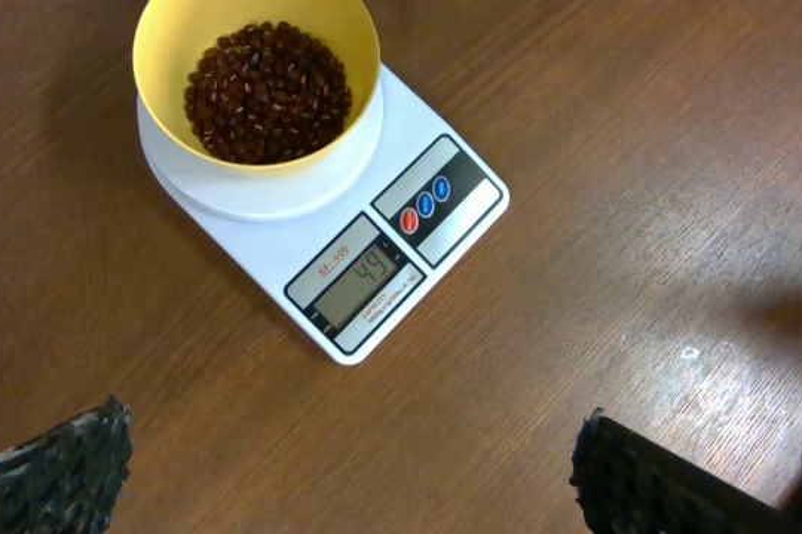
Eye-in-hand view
If the end effector travels 120 millimeters straight along where it's pointed, does it stop short of the pale-yellow bowl at pixel (x=183, y=24)?
Options: Yes | No
Yes

300 millimeters forward along the gripper axis — would that still leave it short of the scale at pixel (x=348, y=235)?
Options: Yes | No
No

Is the gripper lined up with the scale at pixel (x=348, y=235) to within 50 millimeters?
Options: No | Yes
Yes

What is the depth gap between the gripper fingertips and the display at pixel (x=370, y=272), along the approach direction only?
Options: 186 millimeters | 130 millimeters
186 millimeters

Camera view: the pale-yellow bowl at pixel (x=183, y=24) left or right of the gripper?
Options: right | left
left

